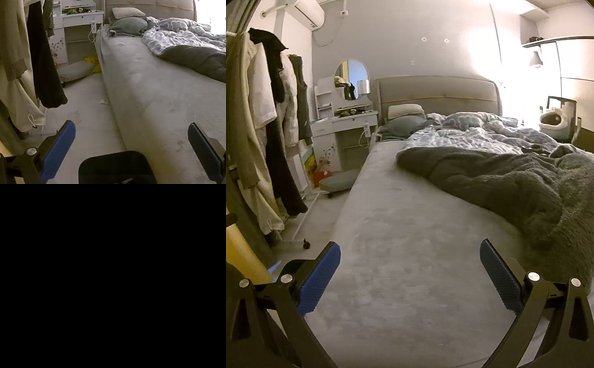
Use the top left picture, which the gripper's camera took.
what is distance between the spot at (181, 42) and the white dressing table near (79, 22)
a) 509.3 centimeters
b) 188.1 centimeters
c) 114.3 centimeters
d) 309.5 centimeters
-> c
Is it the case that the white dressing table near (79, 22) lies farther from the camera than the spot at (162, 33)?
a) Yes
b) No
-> a
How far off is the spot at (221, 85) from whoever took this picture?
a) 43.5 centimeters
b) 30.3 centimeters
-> a
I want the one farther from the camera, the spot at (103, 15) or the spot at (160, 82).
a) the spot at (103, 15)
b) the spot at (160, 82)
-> a
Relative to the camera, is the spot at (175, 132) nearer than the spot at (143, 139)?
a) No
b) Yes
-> b
